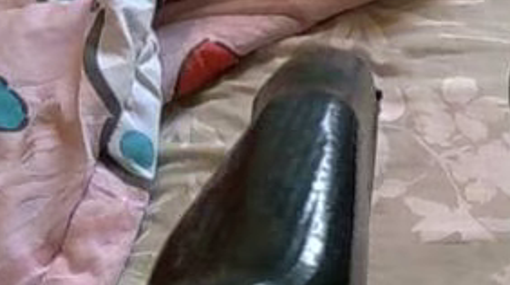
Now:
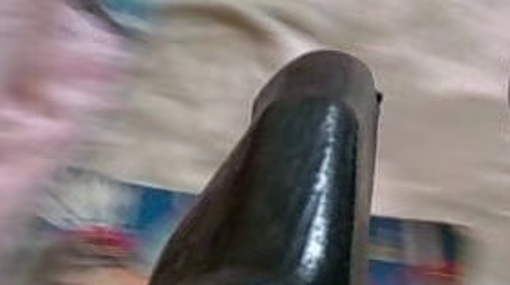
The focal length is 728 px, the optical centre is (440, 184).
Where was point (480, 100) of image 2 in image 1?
[462, 240]
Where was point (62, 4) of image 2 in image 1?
[86, 161]
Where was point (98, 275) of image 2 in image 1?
out of view
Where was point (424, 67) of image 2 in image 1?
[412, 209]
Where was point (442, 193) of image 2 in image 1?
out of view
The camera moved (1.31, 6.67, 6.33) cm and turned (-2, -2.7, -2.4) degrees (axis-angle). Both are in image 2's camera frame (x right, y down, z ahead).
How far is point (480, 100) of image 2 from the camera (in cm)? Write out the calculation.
In image 1: (462, 240)
Lens distortion: small
Without the rotation = (462, 240) rotated by (2, 2.7, 2.4) degrees = (494, 216)
Disparity in y = 216 − 100 = 116 px
Pixels from centre = 216 − 184 = 32 px
Depth = (focal length × move down − pixels from centre × move ahead) ÷ disparity = (728 × 6.67 − 32 × 6.33) ÷ 116 = (4855.76 − 202.56) ÷ 116 = 4653.2 ÷ 116 = 40.1 cm
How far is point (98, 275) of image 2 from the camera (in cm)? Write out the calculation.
In image 1: out of view, so can't triangulate
Estimated depth ≈ 33.3 cm
